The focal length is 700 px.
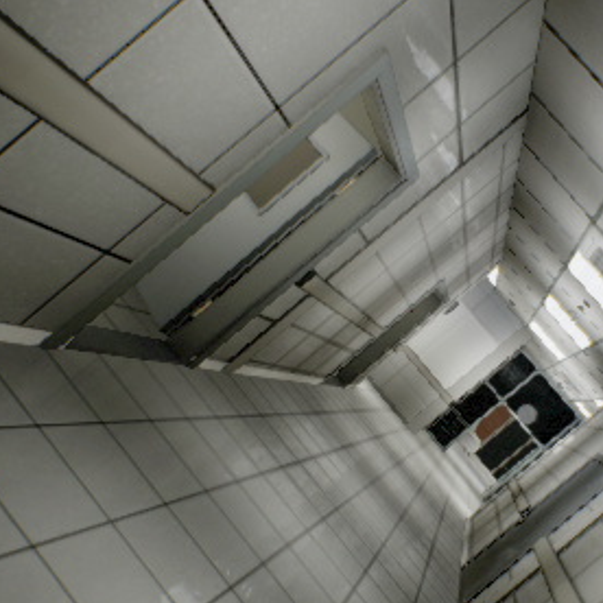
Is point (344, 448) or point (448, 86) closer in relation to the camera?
point (448, 86)

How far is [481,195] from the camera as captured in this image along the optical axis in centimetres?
695

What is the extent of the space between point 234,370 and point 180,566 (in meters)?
3.14

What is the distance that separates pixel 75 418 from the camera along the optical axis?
11.1 feet

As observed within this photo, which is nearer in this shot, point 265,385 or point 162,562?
point 162,562

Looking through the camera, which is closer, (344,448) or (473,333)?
(344,448)

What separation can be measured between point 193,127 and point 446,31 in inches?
60.7

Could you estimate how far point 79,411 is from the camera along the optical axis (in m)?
3.46

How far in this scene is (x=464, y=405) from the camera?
57.2ft

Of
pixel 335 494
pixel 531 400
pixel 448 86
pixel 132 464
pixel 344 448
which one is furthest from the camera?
pixel 531 400

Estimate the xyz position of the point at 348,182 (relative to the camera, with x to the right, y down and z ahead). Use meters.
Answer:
(0.38, -0.84, 5.15)

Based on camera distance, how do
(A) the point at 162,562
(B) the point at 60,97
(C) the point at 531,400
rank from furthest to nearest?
1. (C) the point at 531,400
2. (A) the point at 162,562
3. (B) the point at 60,97

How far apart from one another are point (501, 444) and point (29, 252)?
29058 millimetres

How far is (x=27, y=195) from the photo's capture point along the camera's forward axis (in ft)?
8.99

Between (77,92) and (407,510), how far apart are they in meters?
6.73

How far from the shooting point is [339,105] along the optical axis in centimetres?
356

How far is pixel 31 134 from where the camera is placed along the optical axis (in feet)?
8.24

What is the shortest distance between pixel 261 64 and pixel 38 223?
41.6 inches

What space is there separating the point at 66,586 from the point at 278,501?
7.82ft

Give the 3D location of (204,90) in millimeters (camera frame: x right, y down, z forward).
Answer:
(-336, -789, 2872)

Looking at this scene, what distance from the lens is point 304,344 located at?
23.5 feet

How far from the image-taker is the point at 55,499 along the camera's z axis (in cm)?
277

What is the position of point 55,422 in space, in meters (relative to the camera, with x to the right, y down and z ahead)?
(-1.02, 0.54, 3.21)
